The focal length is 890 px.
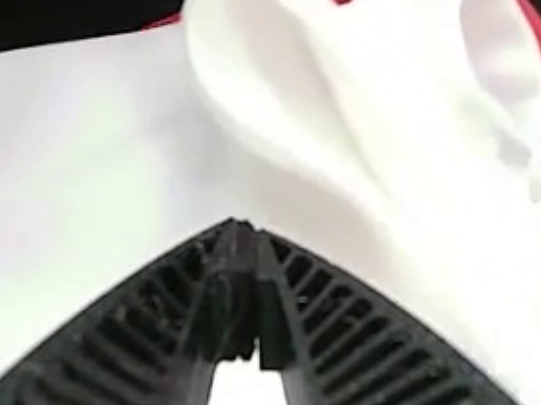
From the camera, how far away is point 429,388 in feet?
0.325

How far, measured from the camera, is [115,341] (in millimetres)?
107

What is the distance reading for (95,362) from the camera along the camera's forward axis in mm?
103

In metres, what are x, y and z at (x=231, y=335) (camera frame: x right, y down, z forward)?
(-0.005, 0.017, 0.121)

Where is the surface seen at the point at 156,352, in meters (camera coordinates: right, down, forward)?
(-0.013, 0.017, 0.105)

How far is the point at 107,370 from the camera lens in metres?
0.102

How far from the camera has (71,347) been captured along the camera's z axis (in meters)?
0.105

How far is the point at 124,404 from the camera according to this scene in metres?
0.098

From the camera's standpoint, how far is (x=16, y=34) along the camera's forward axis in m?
0.262

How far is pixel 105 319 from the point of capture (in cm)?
10.8
